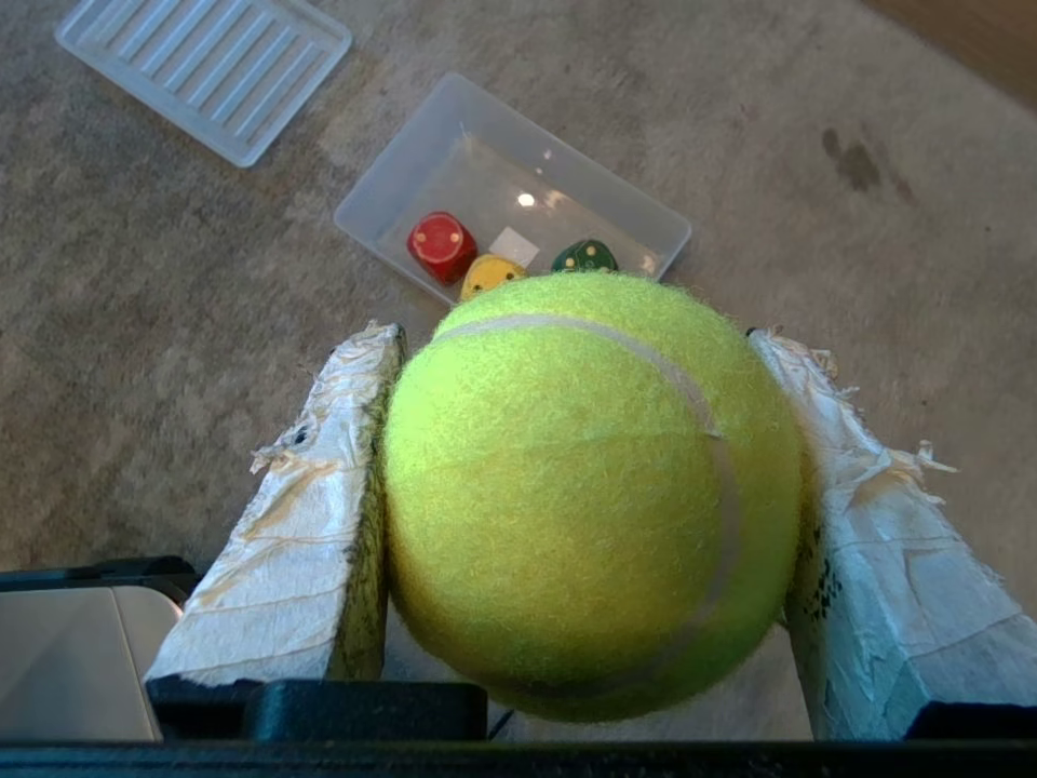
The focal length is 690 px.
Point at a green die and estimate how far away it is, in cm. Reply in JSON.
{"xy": [588, 250], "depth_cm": 61.3}
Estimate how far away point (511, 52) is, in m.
0.71
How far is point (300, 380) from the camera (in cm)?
65.5
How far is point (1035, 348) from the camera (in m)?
0.64
